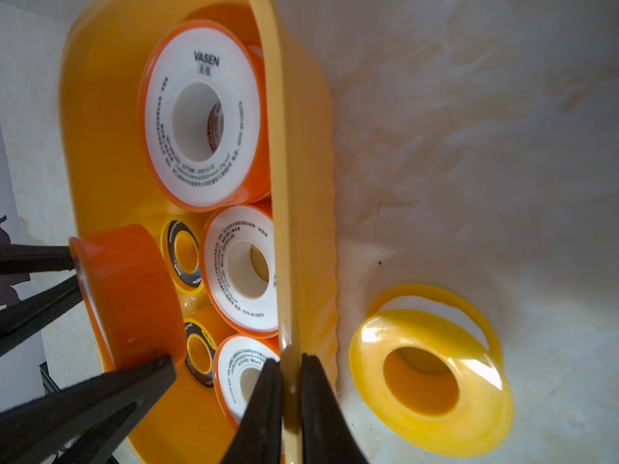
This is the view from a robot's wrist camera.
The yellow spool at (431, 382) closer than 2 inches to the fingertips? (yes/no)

No.

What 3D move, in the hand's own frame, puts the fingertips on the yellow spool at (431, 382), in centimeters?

Right by 6.3 centimeters, down by 2.6 centimeters, forward by 1.5 centimeters.

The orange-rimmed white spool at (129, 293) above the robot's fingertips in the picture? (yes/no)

Yes.

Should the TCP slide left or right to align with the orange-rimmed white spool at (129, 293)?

Left.

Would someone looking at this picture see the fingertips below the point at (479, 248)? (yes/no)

Yes.

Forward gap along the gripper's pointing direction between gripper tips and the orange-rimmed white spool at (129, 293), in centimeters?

1.9 centimeters.

